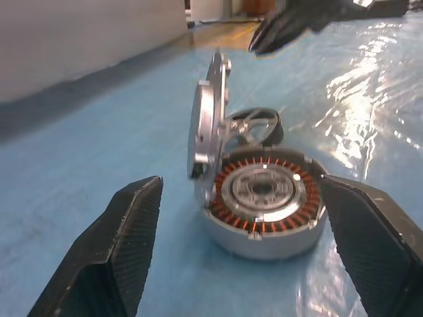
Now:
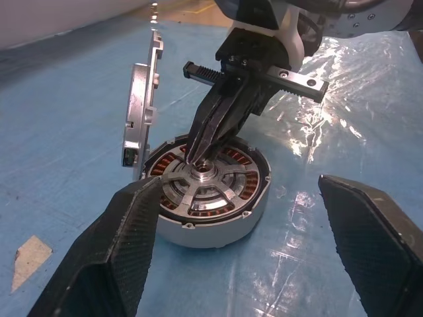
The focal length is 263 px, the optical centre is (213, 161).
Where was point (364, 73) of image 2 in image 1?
[415, 84]
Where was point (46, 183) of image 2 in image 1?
[109, 197]
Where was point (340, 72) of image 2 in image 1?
[387, 85]
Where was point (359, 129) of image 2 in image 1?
[417, 140]
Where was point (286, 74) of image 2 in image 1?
moved
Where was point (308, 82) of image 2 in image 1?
moved
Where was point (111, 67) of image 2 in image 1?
[158, 91]
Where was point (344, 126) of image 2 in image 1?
[399, 138]
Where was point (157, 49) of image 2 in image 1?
[226, 69]
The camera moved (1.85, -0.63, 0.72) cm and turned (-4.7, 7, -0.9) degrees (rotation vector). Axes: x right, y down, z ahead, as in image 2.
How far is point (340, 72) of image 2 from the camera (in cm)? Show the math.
Match in image 1: (387, 85)
Lens distortion: small
With the camera's turn undone = (387, 85) rotated by (4.7, -7, 0.9) degrees = (349, 70)
Disparity in x = 349 − 340 = 9 px, too small to triangulate
Depth ≈ 38.9 cm
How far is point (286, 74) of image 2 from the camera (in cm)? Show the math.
Match in image 1: it moved, so can't triangulate
Depth ≈ 18.0 cm
